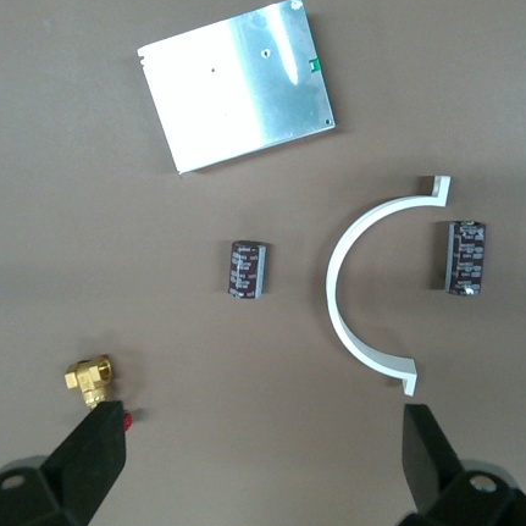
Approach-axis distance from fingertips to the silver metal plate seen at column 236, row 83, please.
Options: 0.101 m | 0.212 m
0.212 m
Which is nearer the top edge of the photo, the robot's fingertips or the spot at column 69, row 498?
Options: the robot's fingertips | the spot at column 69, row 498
the robot's fingertips
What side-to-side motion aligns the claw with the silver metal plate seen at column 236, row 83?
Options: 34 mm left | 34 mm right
34 mm left
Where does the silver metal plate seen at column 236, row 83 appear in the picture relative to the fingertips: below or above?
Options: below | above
above
